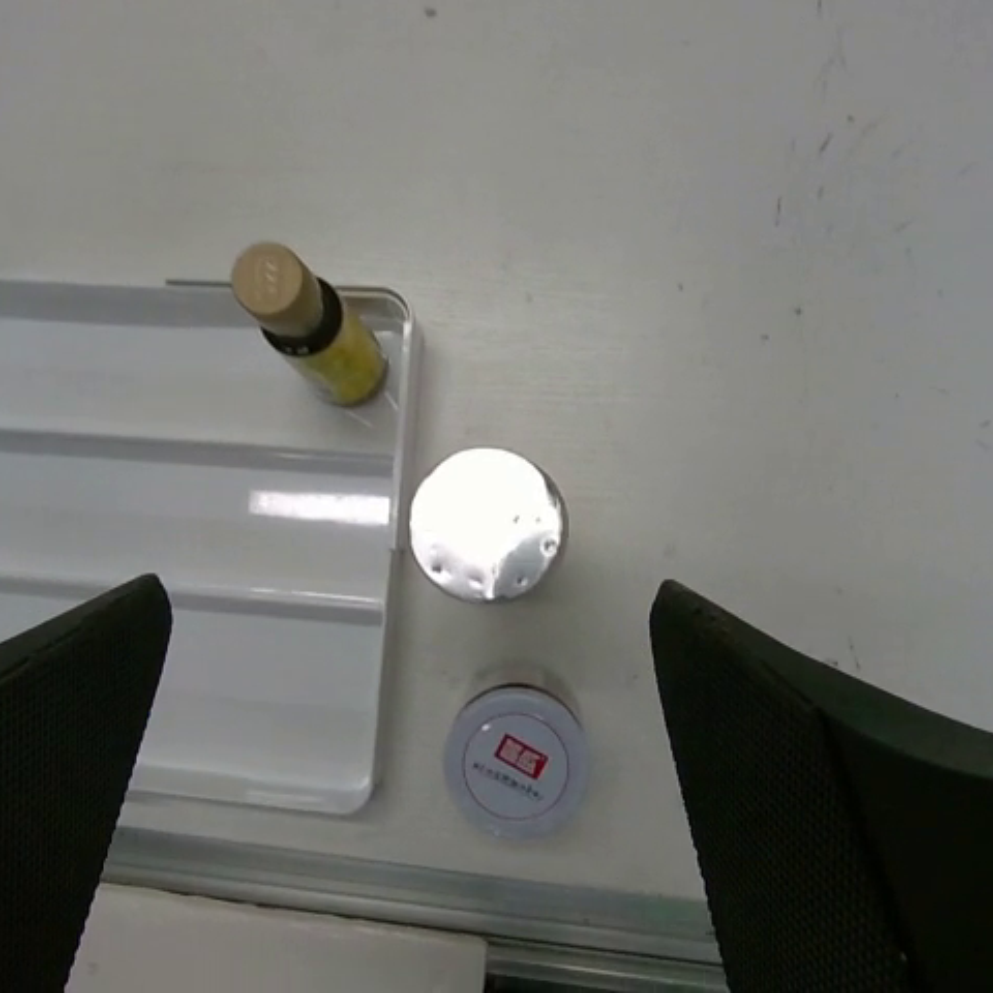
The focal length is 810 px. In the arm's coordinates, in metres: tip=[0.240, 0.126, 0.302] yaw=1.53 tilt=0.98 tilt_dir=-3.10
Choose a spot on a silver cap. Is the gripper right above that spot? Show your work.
Silver cap: at (489, 522)
Spot straight below the gripper: (475, 591)
Error right in the picture ~ 0.005 m
Error up in the picture ~ 0.024 m
Picture right, in the arm's axes = (cos(yaw), sin(yaw)) = (cos(1.53), sin(1.53)) = (0.041, 0.999)
Picture up, in the arm's axes = (-sin(yaw), cos(yaw)) = (-0.999, 0.041)
Move = error right * picture right + error up * picture up = 0.005 * (0.041, 0.999) + 0.024 * (-0.999, 0.041) = (-0.024, 0.006) m
Target = tip + move = (0.240, 0.126) + (-0.024, 0.006) = (0.216, 0.132) m
Distance to move = sqrt((-0.024)**2 + 0.006**2) = 0.025 m
Lined up (within 0.02 m)? 0.025 >= 0.02, so no
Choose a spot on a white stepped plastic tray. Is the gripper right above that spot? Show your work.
White stepped plastic tray: at (112, 433)
Spot straight below the gripper: (475, 591)
Error right in the picture ~ -0.220 m
Error up in the picture ~ 0.086 m
Picture right, in the arm's axes = (cos(yaw), sin(yaw)) = (cos(1.53), sin(1.53)) = (0.041, 0.999)
Picture up, in the arm's axes = (-sin(yaw), cos(yaw)) = (-0.999, 0.041)
Move = error right * picture right + error up * picture up = -0.220 * (0.041, 0.999) + 0.086 * (-0.999, 0.041) = (-0.095, -0.216) m
Target = tip + move = (0.240, 0.126) + (-0.095, -0.216) = (0.145, -0.090) m
Distance to move = sqrt((-0.095)**2 + (-0.216)**2) = 0.236 m
Lined up (within 0.02 m)? 0.236 >= 0.02, so no
